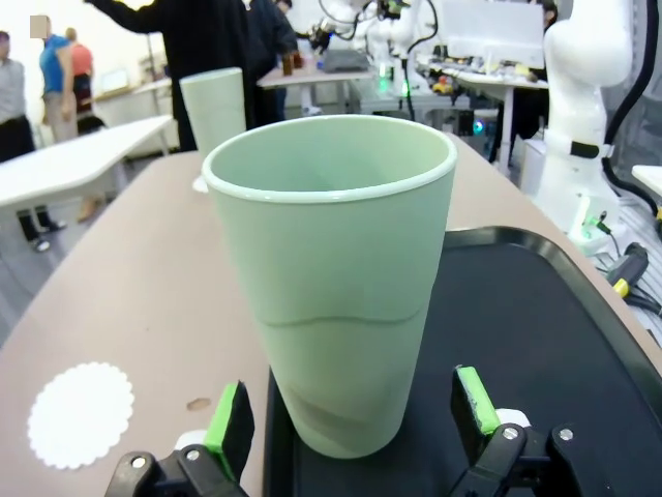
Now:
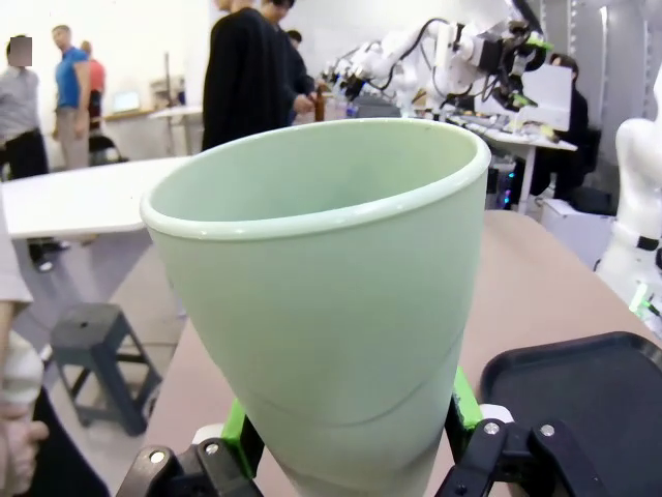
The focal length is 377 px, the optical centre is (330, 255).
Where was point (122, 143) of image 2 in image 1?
[112, 120]
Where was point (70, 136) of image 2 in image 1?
[58, 119]
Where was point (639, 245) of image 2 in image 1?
[573, 152]
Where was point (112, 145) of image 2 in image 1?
[102, 124]
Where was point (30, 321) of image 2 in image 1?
[29, 297]
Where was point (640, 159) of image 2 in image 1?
[563, 59]
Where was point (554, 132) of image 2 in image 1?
[531, 70]
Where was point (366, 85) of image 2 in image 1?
[333, 37]
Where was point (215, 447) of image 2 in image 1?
on the gripper
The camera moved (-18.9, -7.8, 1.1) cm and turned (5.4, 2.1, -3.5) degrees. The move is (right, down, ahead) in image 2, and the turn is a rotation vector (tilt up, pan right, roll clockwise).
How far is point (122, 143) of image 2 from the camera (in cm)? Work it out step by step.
Same point in image 1: (112, 120)
Lens distortion: too large to triangulate
Depth ≈ 353.1 cm
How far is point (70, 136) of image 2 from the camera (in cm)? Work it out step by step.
Same point in image 1: (58, 119)
Lens distortion: too large to triangulate
Depth ≈ 225.6 cm
